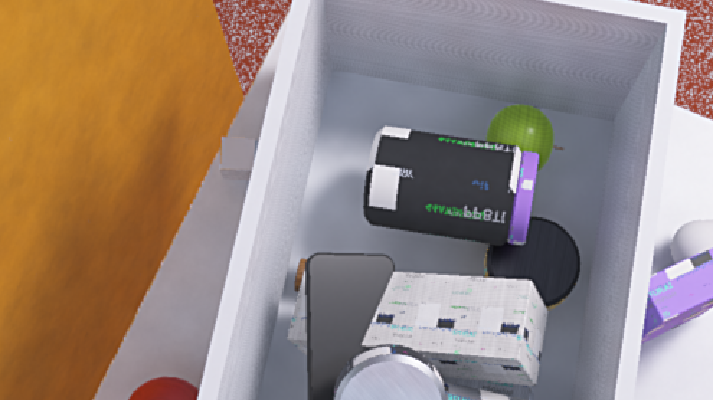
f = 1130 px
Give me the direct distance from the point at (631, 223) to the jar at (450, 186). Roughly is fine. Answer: Roughly 161mm
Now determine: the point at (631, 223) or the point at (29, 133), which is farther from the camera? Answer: The point at (29, 133)
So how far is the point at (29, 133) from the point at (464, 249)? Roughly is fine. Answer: Roughly 412mm
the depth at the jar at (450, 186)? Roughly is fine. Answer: Roughly 939mm
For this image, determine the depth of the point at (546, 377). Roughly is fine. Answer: Roughly 1003mm
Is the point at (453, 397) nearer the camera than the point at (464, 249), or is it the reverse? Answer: The point at (453, 397)
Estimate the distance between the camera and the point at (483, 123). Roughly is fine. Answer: Roughly 1073mm
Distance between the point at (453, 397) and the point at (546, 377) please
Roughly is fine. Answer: Roughly 154mm
